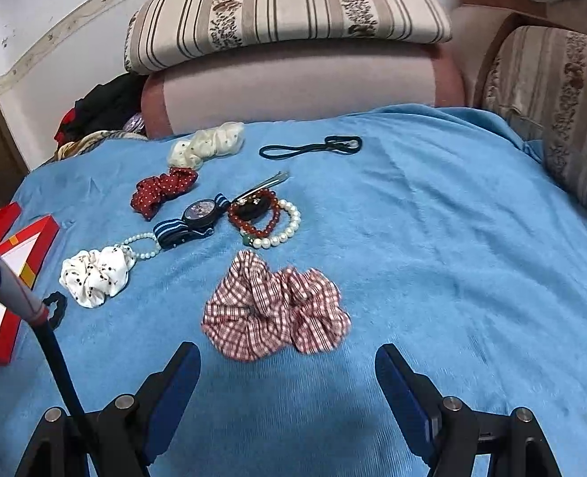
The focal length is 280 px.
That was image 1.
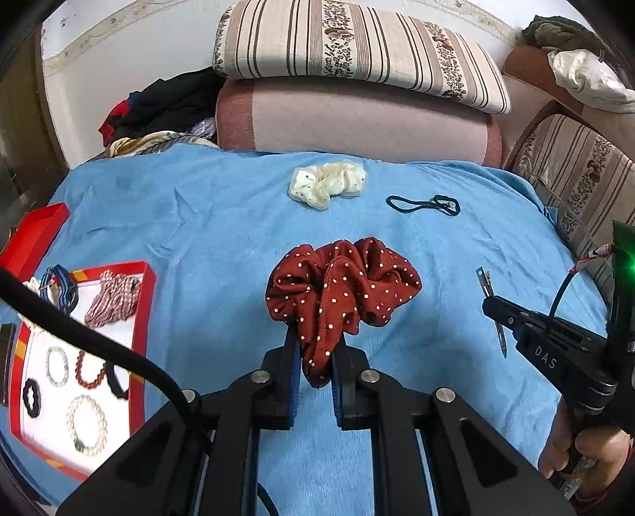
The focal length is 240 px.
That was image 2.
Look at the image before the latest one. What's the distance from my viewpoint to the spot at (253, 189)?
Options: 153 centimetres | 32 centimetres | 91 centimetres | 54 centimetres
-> 32 centimetres
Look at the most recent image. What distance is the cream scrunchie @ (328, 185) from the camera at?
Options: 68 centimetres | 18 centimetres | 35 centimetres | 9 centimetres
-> 35 centimetres
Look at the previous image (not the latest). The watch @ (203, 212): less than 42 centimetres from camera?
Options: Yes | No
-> Yes
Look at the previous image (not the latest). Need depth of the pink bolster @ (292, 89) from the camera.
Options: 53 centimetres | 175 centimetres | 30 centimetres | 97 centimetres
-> 53 centimetres
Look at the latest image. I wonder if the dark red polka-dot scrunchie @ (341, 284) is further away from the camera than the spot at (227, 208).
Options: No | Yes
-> No
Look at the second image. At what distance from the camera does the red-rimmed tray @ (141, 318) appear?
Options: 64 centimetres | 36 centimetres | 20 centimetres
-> 20 centimetres
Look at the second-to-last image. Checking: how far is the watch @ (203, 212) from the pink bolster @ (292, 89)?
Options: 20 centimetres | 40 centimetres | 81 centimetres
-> 40 centimetres
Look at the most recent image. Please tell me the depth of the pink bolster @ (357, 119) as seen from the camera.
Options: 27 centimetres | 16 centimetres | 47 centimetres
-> 47 centimetres
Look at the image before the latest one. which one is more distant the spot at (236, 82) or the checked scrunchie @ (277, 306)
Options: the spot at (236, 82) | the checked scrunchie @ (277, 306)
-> the spot at (236, 82)
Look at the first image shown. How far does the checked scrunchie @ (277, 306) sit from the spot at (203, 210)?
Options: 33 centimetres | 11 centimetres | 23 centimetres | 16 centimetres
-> 16 centimetres
